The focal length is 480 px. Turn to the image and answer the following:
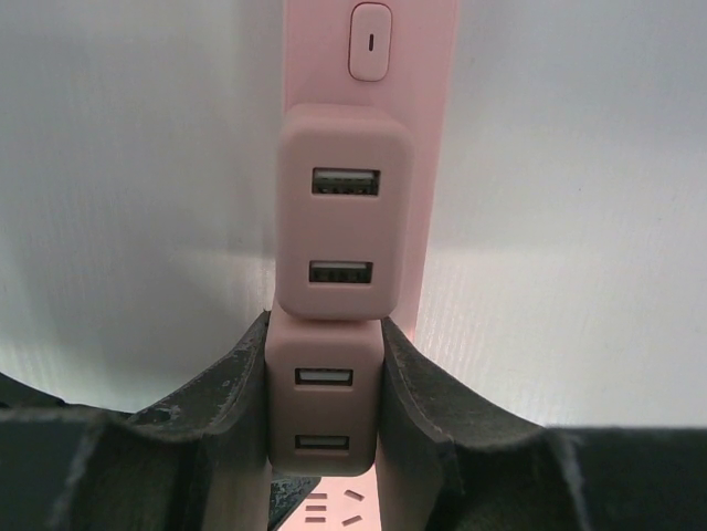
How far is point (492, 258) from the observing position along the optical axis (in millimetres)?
177

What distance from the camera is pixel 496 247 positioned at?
0.18m

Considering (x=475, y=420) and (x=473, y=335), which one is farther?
(x=473, y=335)

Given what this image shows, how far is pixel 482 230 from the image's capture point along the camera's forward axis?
6.81 inches

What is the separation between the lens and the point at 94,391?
18.4cm

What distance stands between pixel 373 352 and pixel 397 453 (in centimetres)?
2.9

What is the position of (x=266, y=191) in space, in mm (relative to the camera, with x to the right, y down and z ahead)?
(-29, -25, 160)

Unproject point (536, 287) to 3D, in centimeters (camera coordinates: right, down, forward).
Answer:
(6.9, 0.8, 18.4)

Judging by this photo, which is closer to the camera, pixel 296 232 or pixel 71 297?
pixel 296 232

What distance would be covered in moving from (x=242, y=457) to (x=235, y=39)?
123 millimetres

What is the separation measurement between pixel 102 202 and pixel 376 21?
106mm

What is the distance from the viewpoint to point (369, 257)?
0.305ft

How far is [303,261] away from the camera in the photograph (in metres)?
0.09

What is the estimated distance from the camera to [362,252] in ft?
0.30

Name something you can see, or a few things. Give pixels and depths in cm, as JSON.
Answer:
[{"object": "tabletop", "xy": [81, 166], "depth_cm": 15.1}, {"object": "plug", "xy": [323, 398], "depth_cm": 10.5}]

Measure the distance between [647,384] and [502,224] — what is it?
0.341 feet

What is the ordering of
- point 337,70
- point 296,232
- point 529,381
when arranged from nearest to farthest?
point 296,232
point 337,70
point 529,381

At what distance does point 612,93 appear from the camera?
0.16 m
